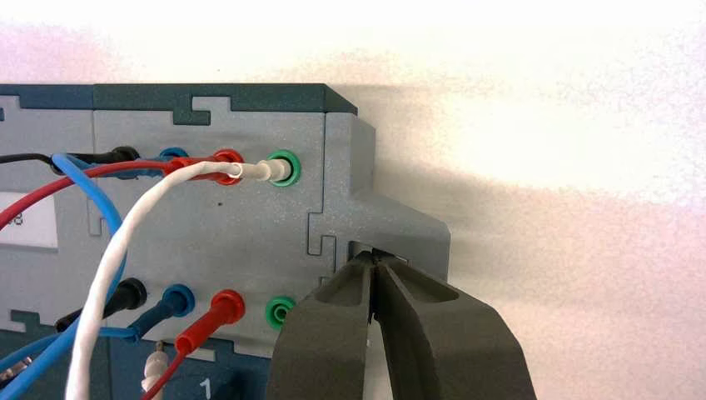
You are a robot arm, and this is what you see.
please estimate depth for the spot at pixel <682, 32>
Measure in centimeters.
roughly 17.7 cm

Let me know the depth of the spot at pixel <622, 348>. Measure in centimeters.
roughly 20.3 cm

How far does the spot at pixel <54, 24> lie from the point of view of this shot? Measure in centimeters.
roughly 24.1 cm

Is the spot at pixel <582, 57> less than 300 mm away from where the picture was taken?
yes

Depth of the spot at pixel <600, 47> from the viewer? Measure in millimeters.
roughly 184 mm

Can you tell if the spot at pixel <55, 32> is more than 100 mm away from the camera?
yes

